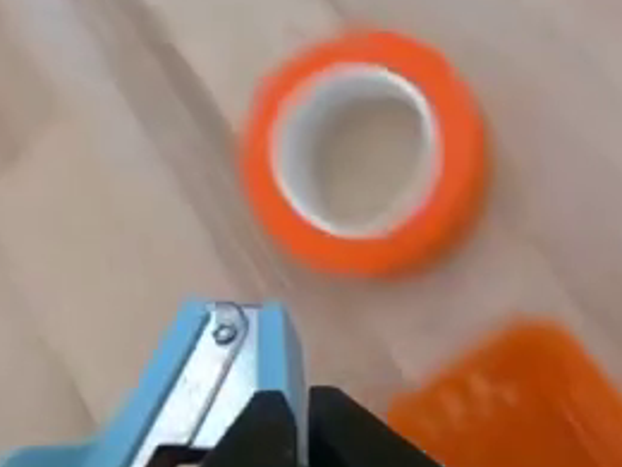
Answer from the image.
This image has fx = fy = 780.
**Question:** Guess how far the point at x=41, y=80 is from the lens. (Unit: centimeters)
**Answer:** 27.1 cm

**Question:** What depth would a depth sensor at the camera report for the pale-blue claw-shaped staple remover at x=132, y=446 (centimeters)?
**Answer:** 12.1 cm

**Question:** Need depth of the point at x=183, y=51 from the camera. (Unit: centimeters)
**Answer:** 25.2 cm

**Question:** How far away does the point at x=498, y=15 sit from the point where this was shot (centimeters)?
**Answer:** 21.9 cm

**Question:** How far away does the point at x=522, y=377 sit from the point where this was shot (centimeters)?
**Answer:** 17.5 cm

